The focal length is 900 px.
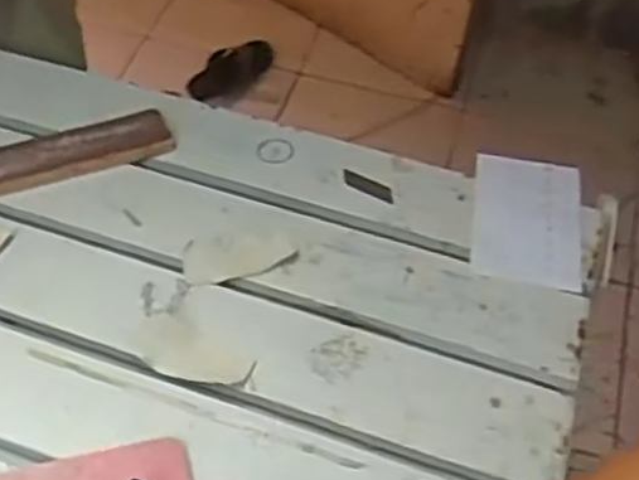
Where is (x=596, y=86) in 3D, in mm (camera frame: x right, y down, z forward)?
(573, -320, 1940)

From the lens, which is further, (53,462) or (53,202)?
(53,202)

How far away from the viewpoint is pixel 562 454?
67.7 centimetres

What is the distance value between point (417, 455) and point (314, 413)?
82mm

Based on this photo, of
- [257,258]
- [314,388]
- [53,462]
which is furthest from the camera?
[257,258]

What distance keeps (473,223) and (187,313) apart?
270 millimetres

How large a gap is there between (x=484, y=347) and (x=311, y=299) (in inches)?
5.70

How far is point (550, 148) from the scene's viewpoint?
2083mm

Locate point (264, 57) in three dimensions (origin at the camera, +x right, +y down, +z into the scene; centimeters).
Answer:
(-13.4, -43.3, 213.0)

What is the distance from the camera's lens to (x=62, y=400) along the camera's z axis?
67.1 cm

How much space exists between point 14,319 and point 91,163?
0.174 meters

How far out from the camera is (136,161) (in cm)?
82.8

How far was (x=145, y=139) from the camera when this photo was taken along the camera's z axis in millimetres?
831

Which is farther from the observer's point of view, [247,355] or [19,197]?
[19,197]

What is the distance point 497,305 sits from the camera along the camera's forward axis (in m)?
0.766

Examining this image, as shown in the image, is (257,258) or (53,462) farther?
(257,258)

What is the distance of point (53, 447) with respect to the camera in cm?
64.5

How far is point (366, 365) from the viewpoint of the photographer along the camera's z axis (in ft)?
2.332

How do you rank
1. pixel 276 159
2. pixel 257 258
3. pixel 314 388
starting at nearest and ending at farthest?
1. pixel 314 388
2. pixel 257 258
3. pixel 276 159

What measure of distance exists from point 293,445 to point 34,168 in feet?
1.144

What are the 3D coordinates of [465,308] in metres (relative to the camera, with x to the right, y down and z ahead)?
(0.121, 0.057, 0.763)

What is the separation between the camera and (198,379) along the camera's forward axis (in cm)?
68.2

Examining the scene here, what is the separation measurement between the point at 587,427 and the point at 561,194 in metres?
0.896
